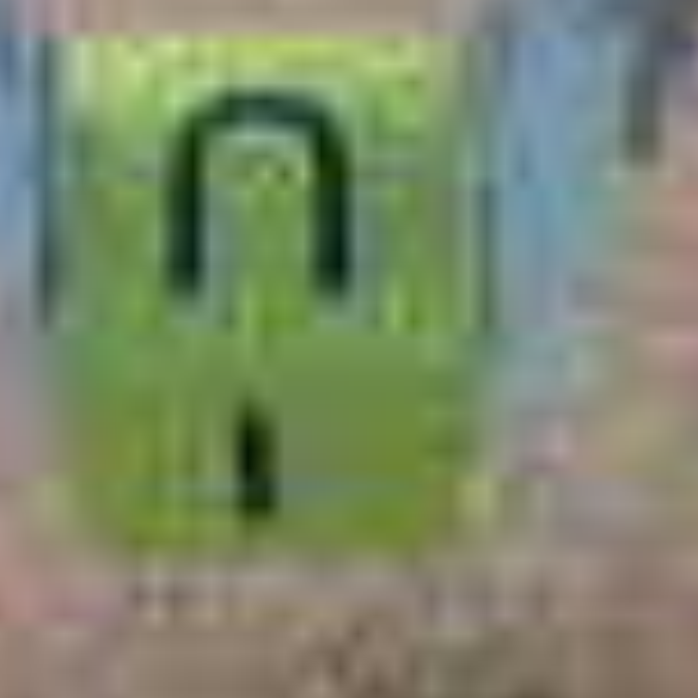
<question>How far back from the lens is the point at (101, 137)? Answer in a sentence.</question>
<answer>From where the picture was taken, the point at (101, 137) is about 17.7 centimetres away.</answer>
<question>distance from camera to the small yellow block at (284, 303)? Answer in a sentence.</question>
<answer>The distance between the lens and the small yellow block at (284, 303) is 17.1 centimetres.</answer>
<question>the depth at the point at (45, 615)? Tell me briefly.</question>
<answer>The point at (45, 615) is at a depth of 25.6 centimetres.</answer>
<question>the depth at the point at (137, 119)? Answer in a sentence.</question>
<answer>The point at (137, 119) has a depth from the camera of 17.7 centimetres.</answer>
<question>What's the depth of the point at (339, 596) in this frame? Answer in a sentence.</question>
<answer>The range from the camera to the point at (339, 596) is 25.9 centimetres.</answer>
<question>What is the range offset of the point at (633, 652) behind the point at (82, 284)? Answer in a sentence.</question>
<answer>Along the optical axis, the point at (633, 652) is offset behind the point at (82, 284) by 8.4 centimetres.</answer>
<question>what depth is the point at (688, 431) at
Answer in a sentence.</question>
<answer>The range from the camera to the point at (688, 431) is 27.9 centimetres.</answer>
